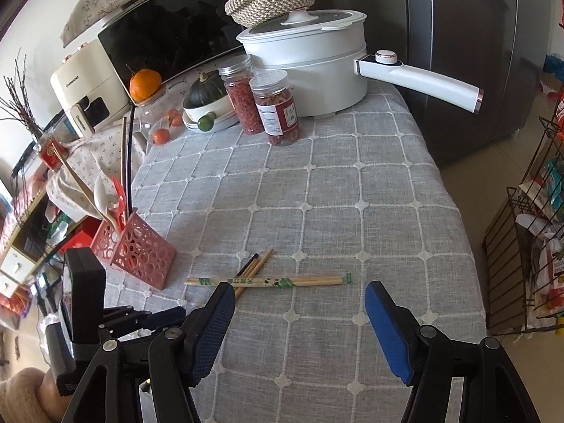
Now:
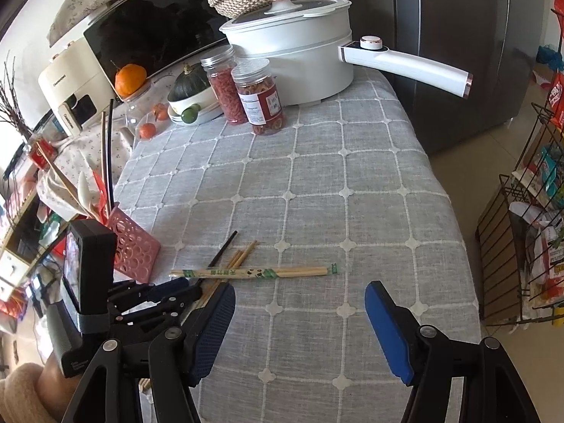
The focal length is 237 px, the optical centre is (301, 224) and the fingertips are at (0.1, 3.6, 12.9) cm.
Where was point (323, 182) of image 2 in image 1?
[339, 194]
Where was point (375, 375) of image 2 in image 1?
[387, 380]
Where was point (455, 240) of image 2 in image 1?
[465, 252]
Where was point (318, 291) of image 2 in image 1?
[335, 300]
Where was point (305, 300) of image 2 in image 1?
[321, 309]
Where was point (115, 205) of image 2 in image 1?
[133, 211]
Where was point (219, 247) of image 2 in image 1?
[237, 256]
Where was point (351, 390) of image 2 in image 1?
[365, 394]
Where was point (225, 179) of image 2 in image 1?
[241, 188]
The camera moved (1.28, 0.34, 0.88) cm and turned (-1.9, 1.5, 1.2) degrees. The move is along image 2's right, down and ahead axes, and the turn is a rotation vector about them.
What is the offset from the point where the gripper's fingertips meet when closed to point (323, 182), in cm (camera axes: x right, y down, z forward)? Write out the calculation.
Same point in image 1: (339, 194)
Lens distortion: small
Corrected for the turn = (339, 194) rotated by (1.9, -1.5, -1.2) degrees = (332, 185)
Parallax in x = 332 - 323 = 9 px, too small to triangulate
Depth by eye ≈ 29.4 cm
Right of the camera = (x - centre x) * depth / focal length = (323 - 301) * 29.4 / 237 = 2.7 cm
Down from the camera = (y - centre y) * depth / focal length = (182 - 224) * 29.4 / 237 = -5.2 cm
From the fingertips = (right, down, depth) - fingertips = (2.7, -5.2, 29.4) - (0.1, 3.6, 12.9) = (2.6, -8.8, 16.5) cm
Between the fingers? no
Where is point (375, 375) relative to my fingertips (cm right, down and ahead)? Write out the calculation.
Same point in image 1: (387, 380)
Lens distortion: too large to triangulate
Depth by eye ≈ 17.3 cm
Right of the camera ≈ 6.6 cm
Down from the camera ≈ 13.5 cm
From the fingertips = (right, down, depth) - fingertips = (6.6, 13.5, 17.3) - (0.1, 3.6, 12.9) = (6.5, 9.9, 4.4) cm
Between the fingers? no
